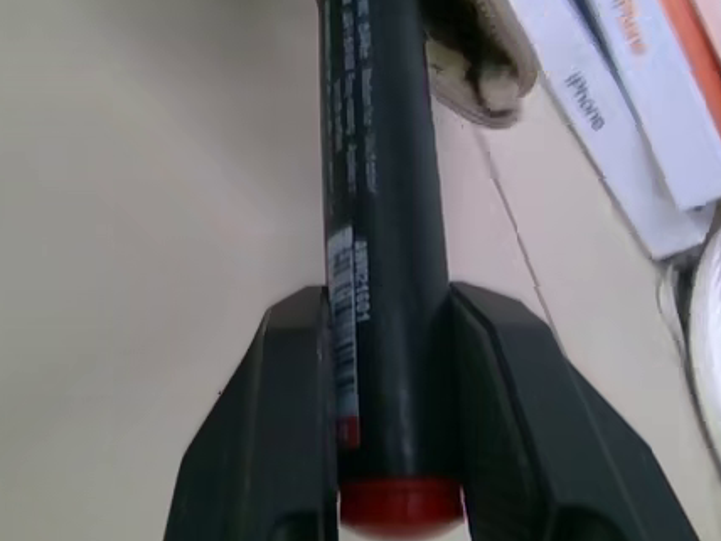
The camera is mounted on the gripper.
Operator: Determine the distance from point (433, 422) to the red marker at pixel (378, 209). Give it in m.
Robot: approx 0.030 metres
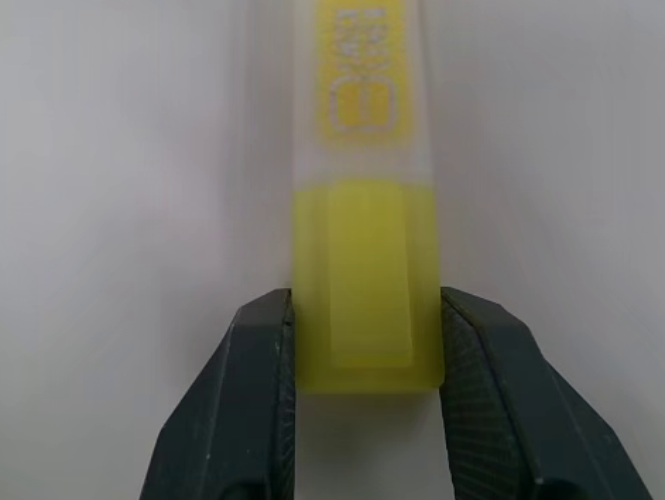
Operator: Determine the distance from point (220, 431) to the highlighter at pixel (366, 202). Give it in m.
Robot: approx 0.043 metres
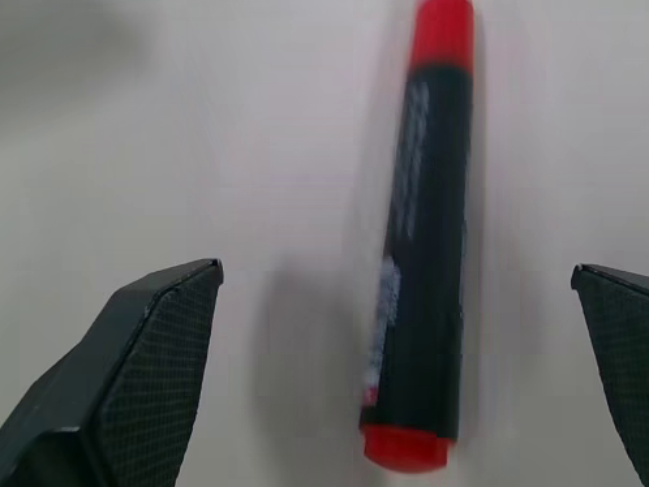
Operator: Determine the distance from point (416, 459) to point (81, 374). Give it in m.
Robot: approx 0.058 metres
